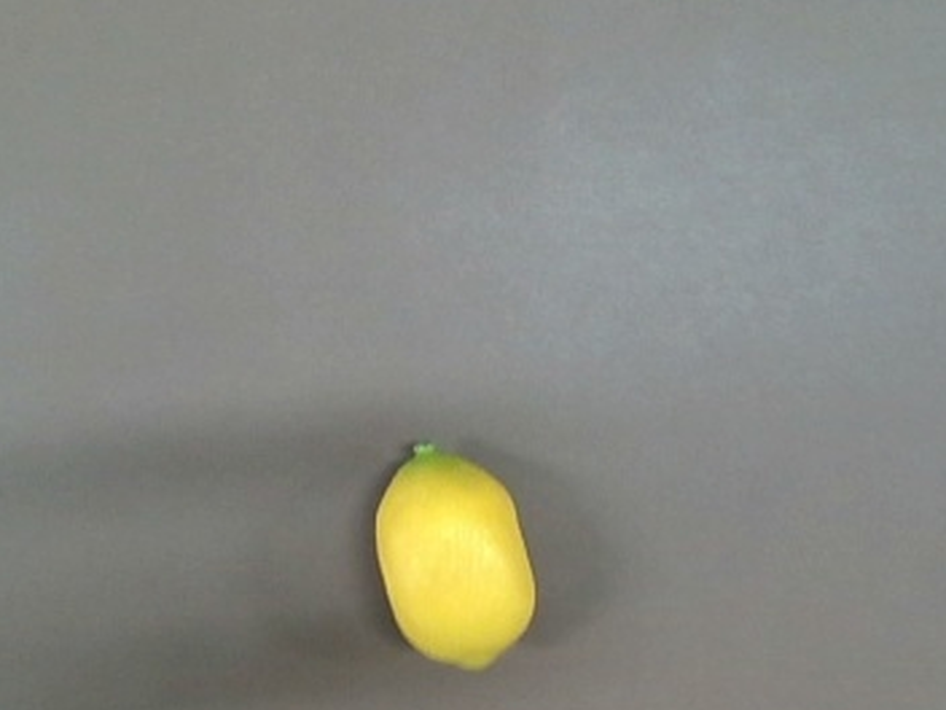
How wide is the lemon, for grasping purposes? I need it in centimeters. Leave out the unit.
5.8
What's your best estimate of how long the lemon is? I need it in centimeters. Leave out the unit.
9.6
